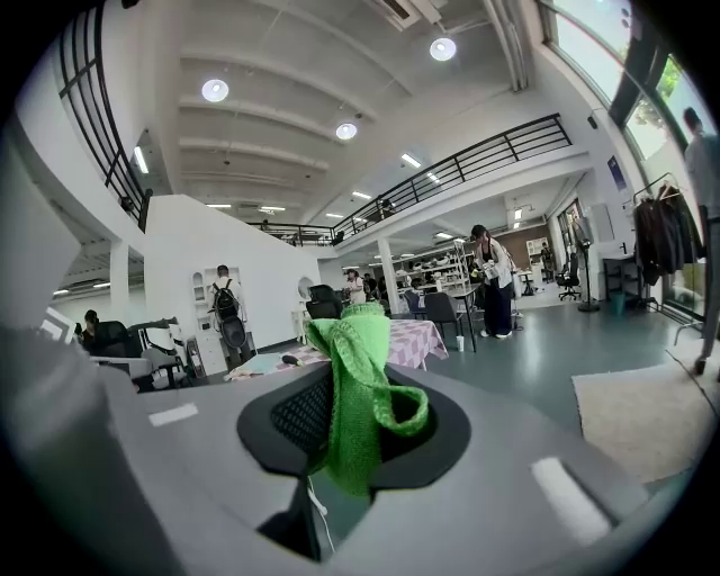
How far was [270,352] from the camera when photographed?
3.124m

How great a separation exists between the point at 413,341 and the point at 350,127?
4.815 metres

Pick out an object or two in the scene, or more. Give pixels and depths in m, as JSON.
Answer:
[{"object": "green cloth", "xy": [358, 372], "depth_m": 0.080}]

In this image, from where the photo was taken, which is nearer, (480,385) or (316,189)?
(480,385)

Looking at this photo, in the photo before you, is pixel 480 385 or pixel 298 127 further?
pixel 298 127

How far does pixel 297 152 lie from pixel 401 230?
4.727 metres

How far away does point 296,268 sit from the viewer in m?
4.150

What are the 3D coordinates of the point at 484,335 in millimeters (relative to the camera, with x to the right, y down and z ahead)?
(1907, 829, 2172)

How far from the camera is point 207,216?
275.4cm

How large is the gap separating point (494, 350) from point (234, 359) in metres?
3.742

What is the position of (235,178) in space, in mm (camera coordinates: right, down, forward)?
(-4618, -3874, 4984)

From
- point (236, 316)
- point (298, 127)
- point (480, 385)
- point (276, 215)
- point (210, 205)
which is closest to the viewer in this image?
point (480, 385)

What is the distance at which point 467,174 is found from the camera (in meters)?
3.098

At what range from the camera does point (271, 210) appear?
23.070ft

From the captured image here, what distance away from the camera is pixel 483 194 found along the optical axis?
110.50 inches

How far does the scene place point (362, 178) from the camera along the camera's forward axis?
5737 millimetres

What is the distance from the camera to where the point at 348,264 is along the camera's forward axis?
23.917 ft

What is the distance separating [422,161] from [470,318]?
6.323 meters
